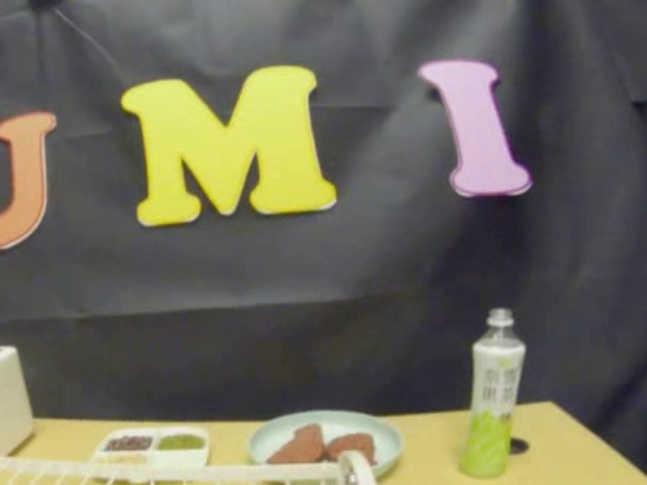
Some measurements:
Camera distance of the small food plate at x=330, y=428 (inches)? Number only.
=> 25.9
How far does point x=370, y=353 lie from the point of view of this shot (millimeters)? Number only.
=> 863
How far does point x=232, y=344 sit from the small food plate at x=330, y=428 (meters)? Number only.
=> 0.268
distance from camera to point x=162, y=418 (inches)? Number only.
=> 32.0
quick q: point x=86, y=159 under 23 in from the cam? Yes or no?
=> No
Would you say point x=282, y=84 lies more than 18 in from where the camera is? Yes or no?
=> Yes
